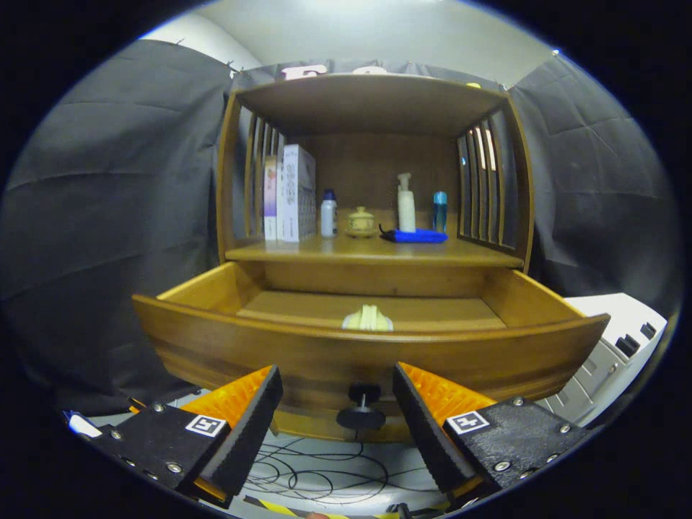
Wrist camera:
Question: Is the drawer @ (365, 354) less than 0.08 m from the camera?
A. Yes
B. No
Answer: B

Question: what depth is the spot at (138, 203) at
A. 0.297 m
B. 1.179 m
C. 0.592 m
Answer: C

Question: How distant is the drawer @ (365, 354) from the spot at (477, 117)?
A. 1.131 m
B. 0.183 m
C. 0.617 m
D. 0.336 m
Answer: C

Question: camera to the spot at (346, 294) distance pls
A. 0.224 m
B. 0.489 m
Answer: B

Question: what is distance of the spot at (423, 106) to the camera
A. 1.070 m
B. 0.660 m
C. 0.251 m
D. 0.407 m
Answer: D

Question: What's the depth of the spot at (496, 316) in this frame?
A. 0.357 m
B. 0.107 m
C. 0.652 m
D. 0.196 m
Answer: A

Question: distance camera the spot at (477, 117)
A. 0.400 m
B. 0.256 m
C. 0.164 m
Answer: A

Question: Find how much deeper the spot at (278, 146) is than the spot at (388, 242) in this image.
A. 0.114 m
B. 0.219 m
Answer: A

